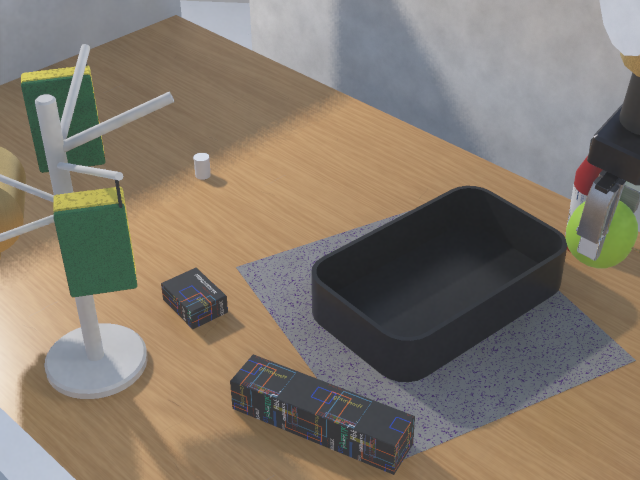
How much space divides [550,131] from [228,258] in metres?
0.598

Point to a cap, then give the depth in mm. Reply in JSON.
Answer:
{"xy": [202, 166], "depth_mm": 1403}

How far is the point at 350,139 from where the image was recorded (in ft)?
4.905

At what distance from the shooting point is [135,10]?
69.63 inches

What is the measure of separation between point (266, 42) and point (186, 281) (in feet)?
3.000

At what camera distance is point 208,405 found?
1.077 meters

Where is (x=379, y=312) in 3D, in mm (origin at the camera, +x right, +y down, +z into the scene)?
(69, 84, 1186)

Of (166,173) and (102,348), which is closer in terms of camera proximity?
(102,348)

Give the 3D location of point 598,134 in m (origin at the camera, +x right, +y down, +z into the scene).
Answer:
(0.257, -0.097, 0.949)

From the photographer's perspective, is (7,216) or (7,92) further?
(7,92)

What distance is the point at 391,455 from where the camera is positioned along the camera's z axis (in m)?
0.984

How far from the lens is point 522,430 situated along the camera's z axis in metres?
1.045

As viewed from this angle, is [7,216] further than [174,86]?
No

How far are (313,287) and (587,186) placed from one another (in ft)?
1.140

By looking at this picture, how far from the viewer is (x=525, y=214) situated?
1.238 m

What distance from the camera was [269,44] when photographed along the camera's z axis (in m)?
1.998

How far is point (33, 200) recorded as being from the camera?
1.381 m

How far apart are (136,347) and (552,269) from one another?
479 millimetres
